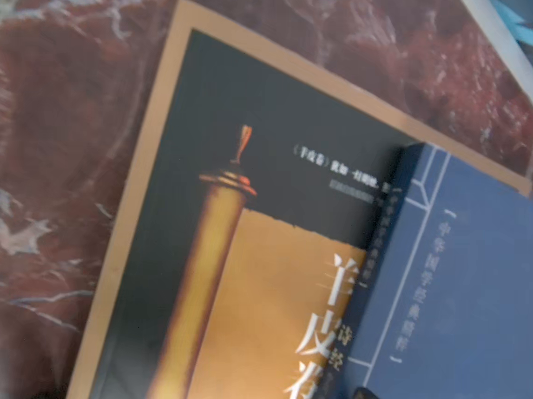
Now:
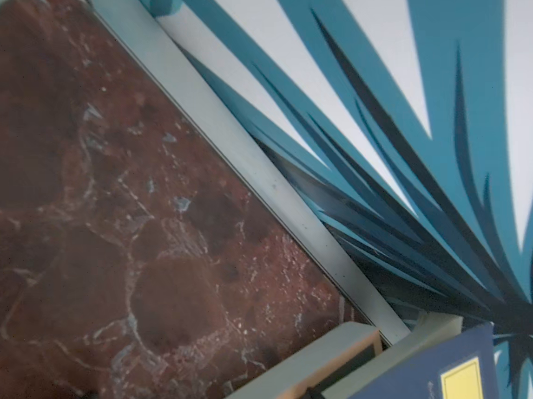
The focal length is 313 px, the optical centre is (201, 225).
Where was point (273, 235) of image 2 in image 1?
[468, 32]
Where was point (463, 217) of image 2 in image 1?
out of view
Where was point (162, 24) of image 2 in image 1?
out of view
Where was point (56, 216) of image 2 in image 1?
out of view
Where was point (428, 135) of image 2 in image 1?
out of view
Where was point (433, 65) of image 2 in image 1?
out of view
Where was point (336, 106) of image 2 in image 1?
out of view
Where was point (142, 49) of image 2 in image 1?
out of view
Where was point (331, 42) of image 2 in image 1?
out of view
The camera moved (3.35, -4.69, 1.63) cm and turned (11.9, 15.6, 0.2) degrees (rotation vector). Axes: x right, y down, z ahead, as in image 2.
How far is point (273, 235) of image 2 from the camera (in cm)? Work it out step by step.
Match in image 1: (468, 32)
Lens distortion: small, but non-square pixels can throw off triangulation
Depth ≈ 14.3 cm
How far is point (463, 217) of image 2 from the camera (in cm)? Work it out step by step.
Match in image 1: out of view, so can't triangulate
Depth ≈ 13.5 cm
